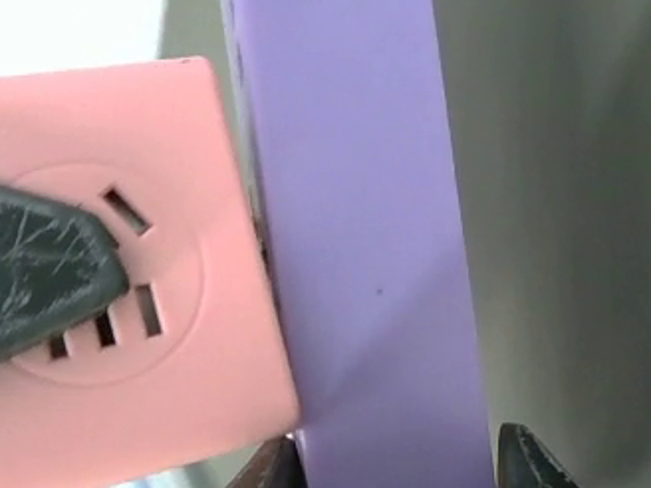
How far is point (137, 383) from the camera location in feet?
0.352

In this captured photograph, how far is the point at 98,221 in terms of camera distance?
10.3cm

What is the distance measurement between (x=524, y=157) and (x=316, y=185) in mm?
73

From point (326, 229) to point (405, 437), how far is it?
3.3cm

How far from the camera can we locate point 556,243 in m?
0.164

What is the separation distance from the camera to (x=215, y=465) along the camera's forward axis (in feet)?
1.192

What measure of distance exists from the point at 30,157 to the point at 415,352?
58mm

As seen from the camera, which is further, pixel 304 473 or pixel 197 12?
pixel 197 12

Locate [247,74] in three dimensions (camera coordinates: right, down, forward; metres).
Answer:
(-0.011, -0.024, 0.115)

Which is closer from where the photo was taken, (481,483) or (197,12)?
(481,483)

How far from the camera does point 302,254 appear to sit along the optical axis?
0.373 ft

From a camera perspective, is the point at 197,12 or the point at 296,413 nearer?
the point at 296,413

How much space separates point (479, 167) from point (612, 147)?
0.040 metres

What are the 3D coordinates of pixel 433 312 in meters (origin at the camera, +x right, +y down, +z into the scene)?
(0.016, 0.010, 0.114)

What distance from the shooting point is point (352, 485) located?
0.375 feet

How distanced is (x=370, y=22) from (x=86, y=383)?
0.207 feet

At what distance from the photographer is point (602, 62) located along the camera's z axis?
15.0cm

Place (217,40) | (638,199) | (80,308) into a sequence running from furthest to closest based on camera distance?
1. (217,40)
2. (638,199)
3. (80,308)

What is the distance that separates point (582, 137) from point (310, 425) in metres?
0.084

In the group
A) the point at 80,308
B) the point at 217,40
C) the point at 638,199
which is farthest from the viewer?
the point at 217,40

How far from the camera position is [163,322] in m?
0.109

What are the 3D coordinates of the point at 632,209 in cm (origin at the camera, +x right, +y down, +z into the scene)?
(5.9, -0.7, 14.5)

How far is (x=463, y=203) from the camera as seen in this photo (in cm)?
19.0
